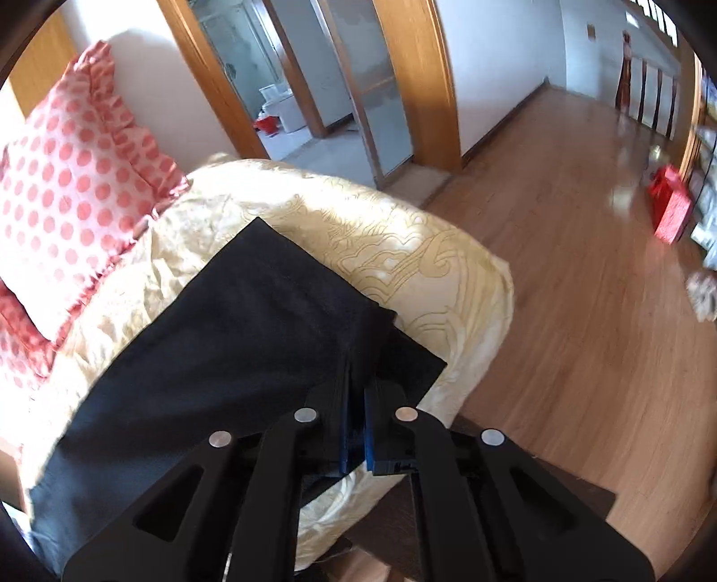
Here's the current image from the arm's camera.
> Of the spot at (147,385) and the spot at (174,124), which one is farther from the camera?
The spot at (174,124) lies farther out.
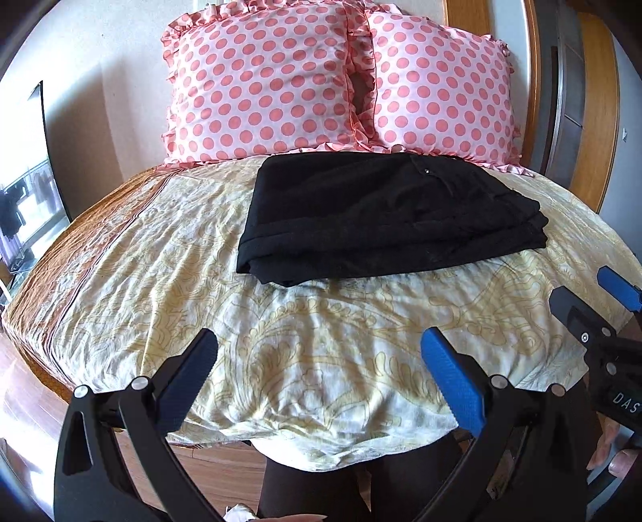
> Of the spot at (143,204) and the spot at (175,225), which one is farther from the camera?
The spot at (143,204) lies farther out.
